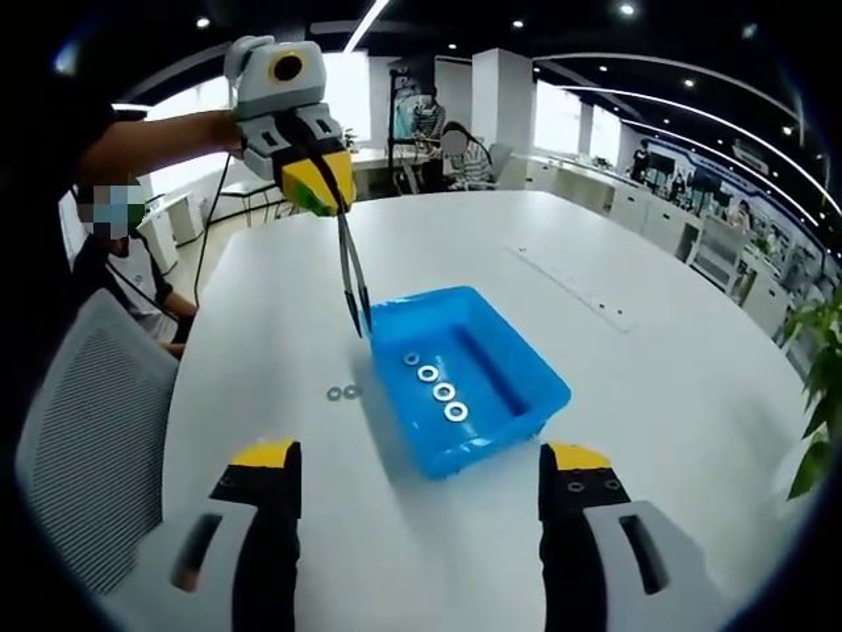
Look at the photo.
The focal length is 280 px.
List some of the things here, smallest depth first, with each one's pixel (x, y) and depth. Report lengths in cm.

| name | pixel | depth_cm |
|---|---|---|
| metal washer | [455, 411] | 23.1 |
| blue plastic tray | [509, 393] | 24.3 |
| metal washer | [444, 391] | 24.8 |
| metal washer | [428, 373] | 26.6 |
| white cabinet | [629, 206] | 177.1 |

